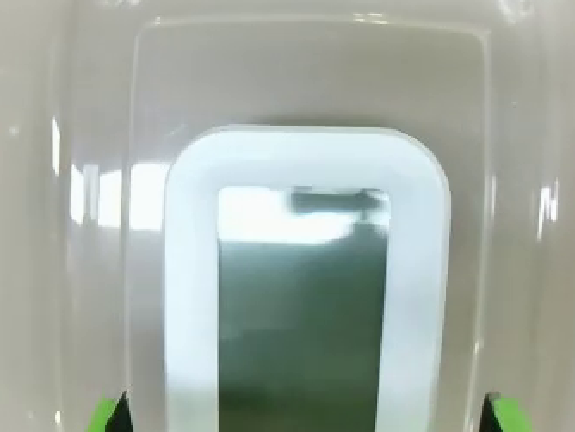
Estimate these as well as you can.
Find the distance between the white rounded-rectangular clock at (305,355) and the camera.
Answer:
roughly 14.9cm
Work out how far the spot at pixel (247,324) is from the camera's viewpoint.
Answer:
roughly 15.0cm
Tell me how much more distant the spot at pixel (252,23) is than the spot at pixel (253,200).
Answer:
roughly 4.4cm
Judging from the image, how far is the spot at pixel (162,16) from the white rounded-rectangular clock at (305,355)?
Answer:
roughly 11.7cm
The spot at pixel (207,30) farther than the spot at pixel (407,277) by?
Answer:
roughly 4.8cm
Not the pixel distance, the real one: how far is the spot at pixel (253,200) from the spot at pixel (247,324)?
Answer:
roughly 3.0cm
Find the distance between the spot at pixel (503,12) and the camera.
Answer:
roughly 18.2cm
